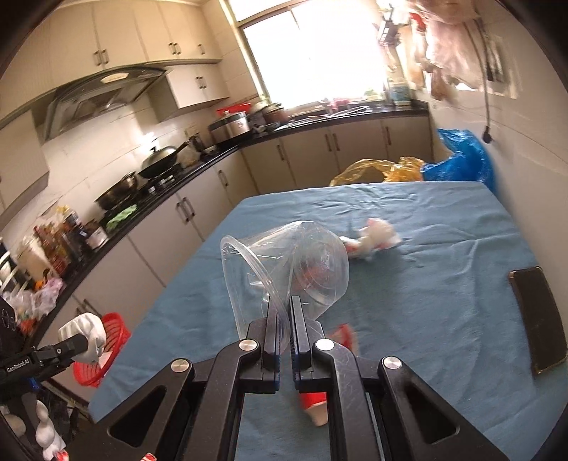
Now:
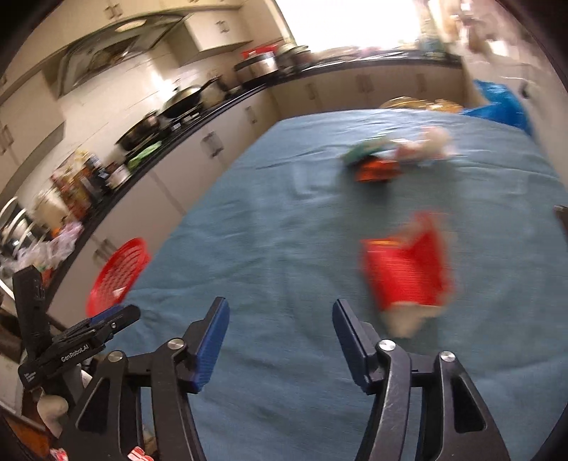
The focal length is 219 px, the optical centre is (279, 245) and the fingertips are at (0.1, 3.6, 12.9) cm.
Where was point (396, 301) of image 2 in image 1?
[315, 403]
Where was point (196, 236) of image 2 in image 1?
[164, 325]
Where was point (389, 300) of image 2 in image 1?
[310, 402]
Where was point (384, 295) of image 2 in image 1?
[305, 399]
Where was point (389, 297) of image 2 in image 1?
[310, 400]
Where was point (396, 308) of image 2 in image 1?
[315, 408]
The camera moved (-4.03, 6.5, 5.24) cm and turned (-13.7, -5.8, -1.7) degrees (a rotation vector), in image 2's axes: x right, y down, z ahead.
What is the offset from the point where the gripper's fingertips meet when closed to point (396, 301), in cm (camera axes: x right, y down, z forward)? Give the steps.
Same point in image 1: (315, 403)
Lens distortion: too large to triangulate
Depth ≈ 13.6 cm
Right of the camera ≈ 8.3 cm
Down from the camera ≈ 4.0 cm
From the fingertips = (right, down, depth) − fingertips = (8.3, 4.0, 13.6) − (0.1, 3.6, 12.9) = (8.2, 0.4, 0.7) cm
Would closing now pinch that exact spot? no
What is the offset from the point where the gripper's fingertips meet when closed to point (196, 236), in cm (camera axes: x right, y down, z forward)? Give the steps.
Same point in image 1: (164, 325)
Lens distortion: too large to triangulate
Depth ≈ 31.6 cm
Right of the camera ≈ -12.7 cm
Down from the camera ≈ -1.3 cm
From the fingertips = (right, down, depth) − fingertips = (-12.7, -1.3, 31.6) − (0.1, 3.6, 12.9) = (-12.8, -4.9, 18.7) cm
Would closing now pinch that exact spot? no
